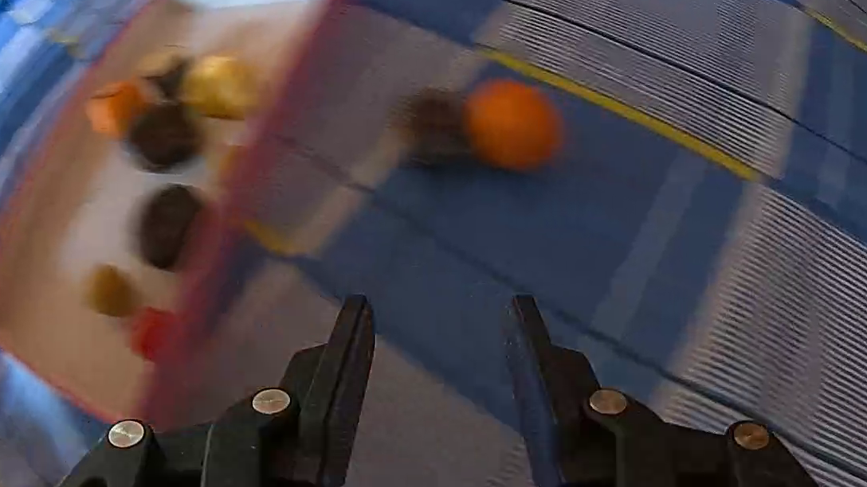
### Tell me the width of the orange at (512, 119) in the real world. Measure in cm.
around 4.3 cm

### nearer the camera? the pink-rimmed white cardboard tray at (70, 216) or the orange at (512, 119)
the orange

